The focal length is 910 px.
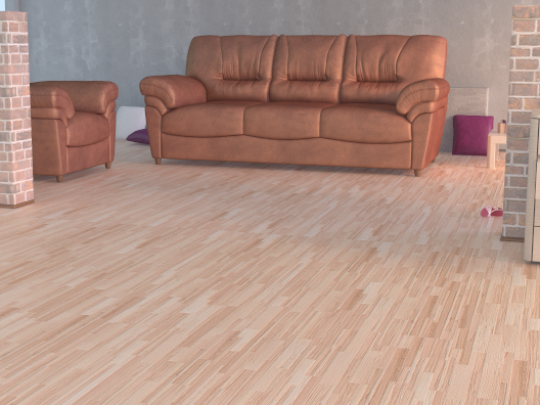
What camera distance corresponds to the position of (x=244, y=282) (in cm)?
341

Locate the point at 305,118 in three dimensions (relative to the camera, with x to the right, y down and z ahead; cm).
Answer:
(24, -59, 631)

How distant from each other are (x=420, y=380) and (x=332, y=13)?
586 cm

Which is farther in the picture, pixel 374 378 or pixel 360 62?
pixel 360 62

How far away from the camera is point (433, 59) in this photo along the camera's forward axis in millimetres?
6734

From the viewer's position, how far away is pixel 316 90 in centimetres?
687

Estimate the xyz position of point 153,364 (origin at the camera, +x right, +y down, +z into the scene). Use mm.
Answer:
(-324, 452, 2532)

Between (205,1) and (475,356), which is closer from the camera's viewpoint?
(475,356)

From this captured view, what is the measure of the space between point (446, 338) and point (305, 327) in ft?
1.43

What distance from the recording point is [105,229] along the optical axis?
14.3 feet

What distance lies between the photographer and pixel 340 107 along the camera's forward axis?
249 inches

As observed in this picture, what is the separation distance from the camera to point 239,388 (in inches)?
93.1

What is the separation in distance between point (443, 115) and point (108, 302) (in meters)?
4.14

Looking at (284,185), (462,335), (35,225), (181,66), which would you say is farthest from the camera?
(181,66)

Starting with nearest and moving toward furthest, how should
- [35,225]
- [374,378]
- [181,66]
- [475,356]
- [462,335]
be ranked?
[374,378]
[475,356]
[462,335]
[35,225]
[181,66]

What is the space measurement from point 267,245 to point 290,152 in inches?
95.6

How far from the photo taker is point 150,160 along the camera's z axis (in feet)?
23.0

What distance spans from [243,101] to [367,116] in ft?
3.67

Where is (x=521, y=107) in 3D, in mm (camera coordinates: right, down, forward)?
(1116, -421, 4058)

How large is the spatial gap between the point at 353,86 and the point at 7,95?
2870mm

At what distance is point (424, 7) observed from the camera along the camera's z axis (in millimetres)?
7666

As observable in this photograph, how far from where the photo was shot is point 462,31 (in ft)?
25.0

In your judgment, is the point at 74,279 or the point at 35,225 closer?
the point at 74,279
